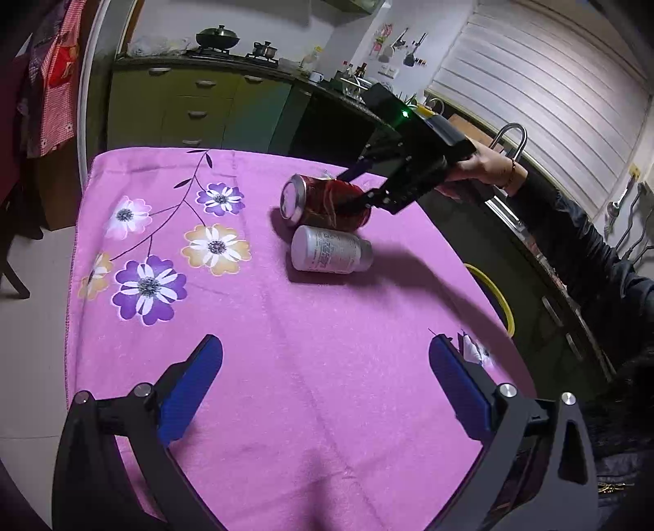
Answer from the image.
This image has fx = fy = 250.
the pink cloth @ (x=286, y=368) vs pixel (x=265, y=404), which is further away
pink cloth @ (x=286, y=368)
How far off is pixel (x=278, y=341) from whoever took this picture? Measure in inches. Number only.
8.1
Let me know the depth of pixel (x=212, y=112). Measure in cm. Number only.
132.5
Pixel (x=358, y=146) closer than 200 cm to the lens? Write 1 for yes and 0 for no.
1
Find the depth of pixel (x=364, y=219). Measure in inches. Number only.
12.9
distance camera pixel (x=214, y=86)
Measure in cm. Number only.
118.2
